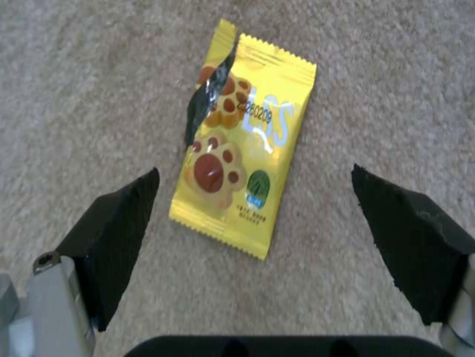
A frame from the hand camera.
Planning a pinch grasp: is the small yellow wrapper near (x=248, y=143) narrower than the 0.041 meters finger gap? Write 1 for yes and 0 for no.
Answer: 0
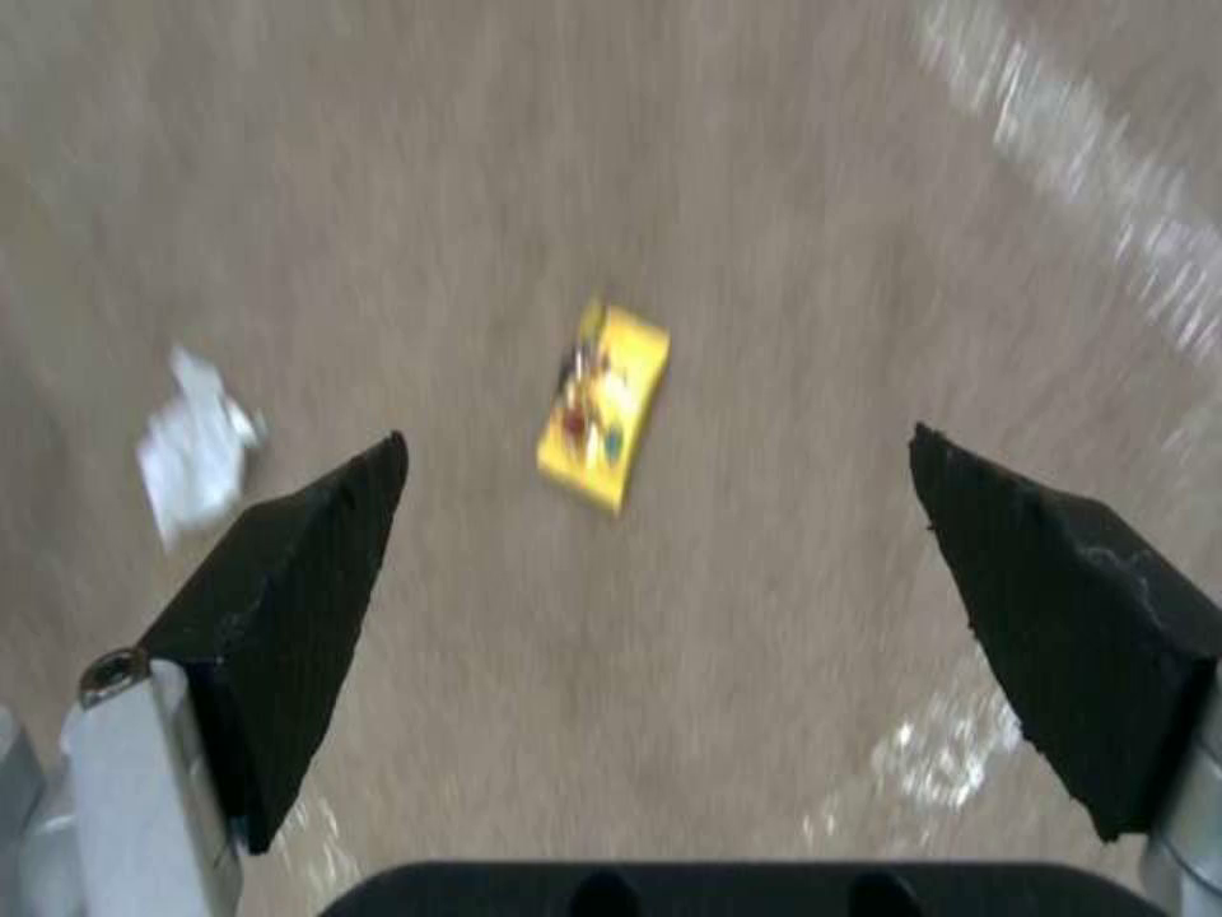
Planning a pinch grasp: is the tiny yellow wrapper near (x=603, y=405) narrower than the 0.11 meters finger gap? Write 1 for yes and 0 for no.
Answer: 1
